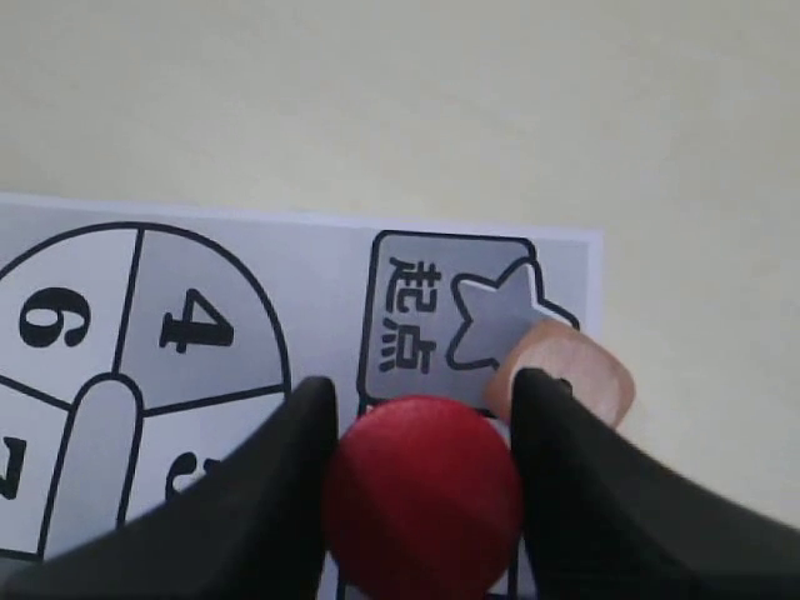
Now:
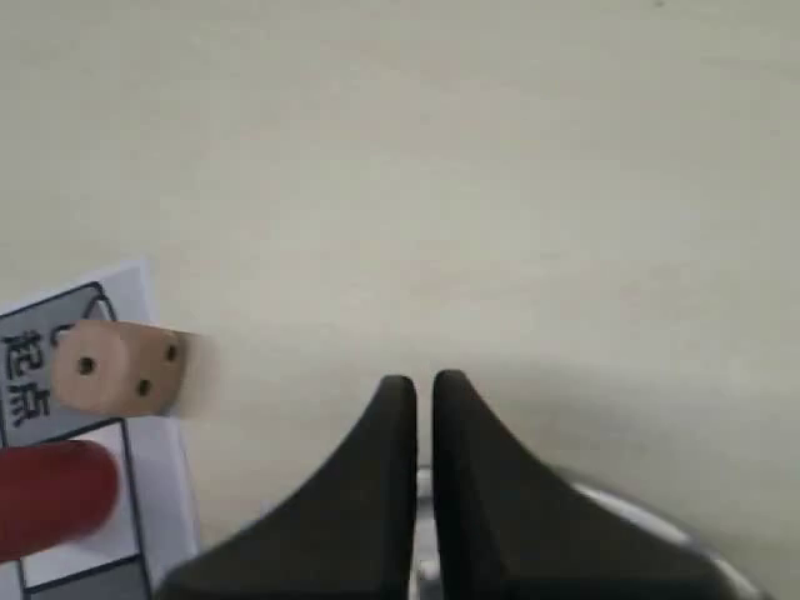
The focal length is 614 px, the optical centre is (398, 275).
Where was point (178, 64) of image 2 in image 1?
[703, 27]
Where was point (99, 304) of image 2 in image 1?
[527, 268]
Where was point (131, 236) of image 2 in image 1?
[589, 205]
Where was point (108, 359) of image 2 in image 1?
[618, 362]
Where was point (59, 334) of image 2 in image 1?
[462, 282]
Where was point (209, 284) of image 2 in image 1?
[677, 301]
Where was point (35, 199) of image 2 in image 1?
[475, 114]
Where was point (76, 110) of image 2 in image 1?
[556, 31]
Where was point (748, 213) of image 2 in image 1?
out of view
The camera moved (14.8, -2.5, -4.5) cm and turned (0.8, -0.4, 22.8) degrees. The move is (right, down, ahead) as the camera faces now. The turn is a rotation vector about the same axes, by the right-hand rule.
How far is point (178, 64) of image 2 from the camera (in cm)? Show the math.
In image 1: (703, 27)
Lens distortion: small
Without the rotation = (703, 27) rotated by (-0.8, 0.4, -22.8) degrees = (588, -63)
Parallax in x = 588 - 178 = 410 px
Pixels from centre = 588 - 398 = 190 px
Depth = (focal length · move right - pixels from centre · move ahead) / parallax = (614 · 14.8 - 190 · (-4.5)) / 410 = (9087.2 - (-855)) / 410 = 9942.2 / 410 = 24.2 cm
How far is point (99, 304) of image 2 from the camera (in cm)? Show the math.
In image 1: (527, 268)
Lens distortion: small
Without the rotation = (527, 268) rotated by (-0.8, 0.4, -22.8) degrees = (520, 226)
Parallax in x = 520 - 99 = 421 px
Pixels from centre = 520 - 398 = 122 px
Depth = (focal length · move right - pixels from centre · move ahead) / parallax = (614 · 14.8 - 122 · (-4.5)) / 421 = (9087.2 - (-549)) / 421 = 9636.2 / 421 = 22.9 cm
